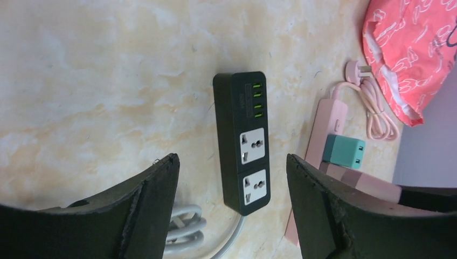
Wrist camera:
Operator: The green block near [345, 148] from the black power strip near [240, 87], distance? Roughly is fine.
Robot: Around 7 inches.
